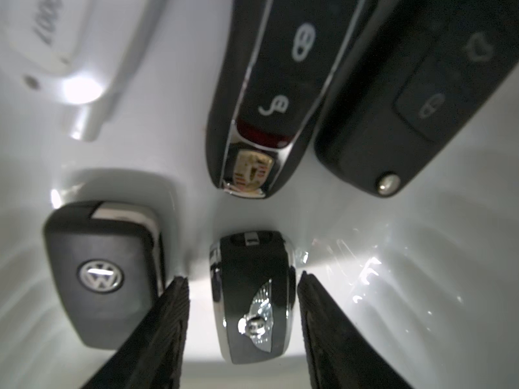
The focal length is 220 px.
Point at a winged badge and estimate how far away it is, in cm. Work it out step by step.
Location: (262, 316)
Opposite edges: (243, 315), (272, 315)
Span in pixels = 272 − 243 = 29 px
True span ≈ 1.2 cm
Distance from the camera = focal length × true span / span in pixels = 220 × 1.2 / 29 = 9.1 cm
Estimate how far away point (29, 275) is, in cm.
8.5
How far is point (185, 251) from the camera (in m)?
0.10
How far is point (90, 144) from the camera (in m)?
0.07
